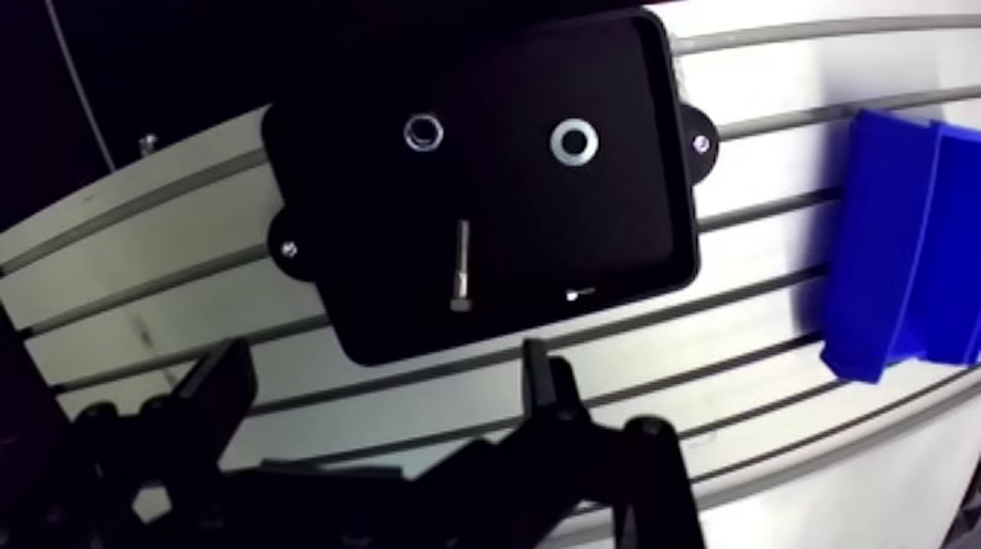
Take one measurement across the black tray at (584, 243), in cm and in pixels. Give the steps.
Real size: about 15.1 cm
Opposite edges: (454, 42), (525, 327)
Apparent size = sqrt((525 - 454)^2 + (327 - 42)^2) = 294 px
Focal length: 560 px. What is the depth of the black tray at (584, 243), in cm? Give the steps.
Distance = focal length * real size / apparent size = 560 * 15.1 / 294 = 28.8 cm
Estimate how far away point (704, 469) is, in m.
0.376
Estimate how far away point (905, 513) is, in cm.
41.8
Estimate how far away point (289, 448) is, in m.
0.352
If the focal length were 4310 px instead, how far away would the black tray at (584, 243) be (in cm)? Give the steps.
Distance = focal length * real size / apparent size = 4310 * 15.1 / 294 = 221.4 cm
